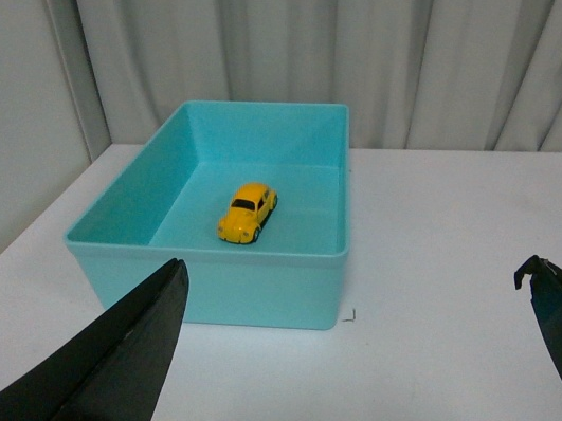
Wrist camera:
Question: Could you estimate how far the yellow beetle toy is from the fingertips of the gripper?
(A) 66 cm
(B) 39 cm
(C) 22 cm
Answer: (B)

